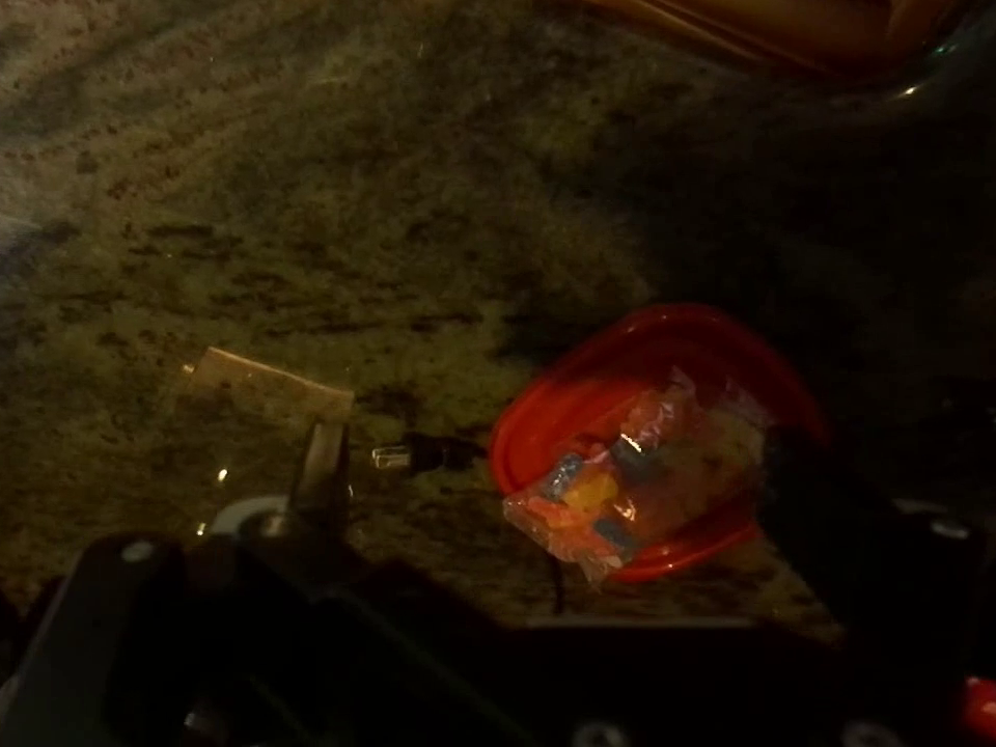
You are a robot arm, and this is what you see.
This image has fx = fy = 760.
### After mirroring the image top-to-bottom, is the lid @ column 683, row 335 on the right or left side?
Right.

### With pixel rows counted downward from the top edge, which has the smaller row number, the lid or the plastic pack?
The lid.

